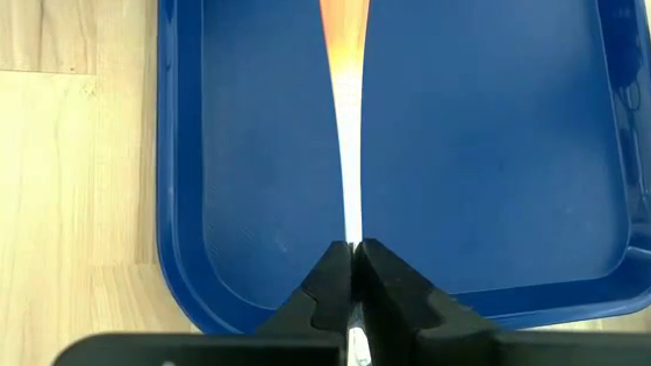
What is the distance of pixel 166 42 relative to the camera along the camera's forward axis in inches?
7.52

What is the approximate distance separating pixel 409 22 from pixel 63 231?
246mm

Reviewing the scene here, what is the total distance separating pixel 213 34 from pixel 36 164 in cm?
11.8

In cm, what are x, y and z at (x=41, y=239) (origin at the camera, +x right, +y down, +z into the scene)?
(-14.0, 2.8, 17.7)

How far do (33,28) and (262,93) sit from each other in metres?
0.12

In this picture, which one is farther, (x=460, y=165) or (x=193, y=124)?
(x=460, y=165)

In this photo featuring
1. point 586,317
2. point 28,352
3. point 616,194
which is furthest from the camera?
point 616,194

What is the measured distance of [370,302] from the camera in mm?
82

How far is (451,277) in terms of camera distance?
23.8cm

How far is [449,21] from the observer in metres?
0.27

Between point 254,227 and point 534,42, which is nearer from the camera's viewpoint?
point 254,227

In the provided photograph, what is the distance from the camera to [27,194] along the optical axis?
0.18m

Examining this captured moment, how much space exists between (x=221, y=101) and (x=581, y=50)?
0.28 metres

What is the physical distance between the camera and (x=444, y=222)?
24.3 centimetres

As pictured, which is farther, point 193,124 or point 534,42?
point 534,42

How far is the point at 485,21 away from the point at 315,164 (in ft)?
0.57

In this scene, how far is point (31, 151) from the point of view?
7.15 inches

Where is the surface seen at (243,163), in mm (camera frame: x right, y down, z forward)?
(-47, -11, 212)

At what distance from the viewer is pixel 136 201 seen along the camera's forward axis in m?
0.19

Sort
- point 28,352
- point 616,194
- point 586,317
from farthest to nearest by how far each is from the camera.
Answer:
point 616,194 → point 586,317 → point 28,352

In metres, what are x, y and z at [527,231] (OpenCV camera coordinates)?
(0.139, 0.034, 0.261)

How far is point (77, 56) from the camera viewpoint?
0.641 ft

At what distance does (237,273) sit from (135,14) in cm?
15.7
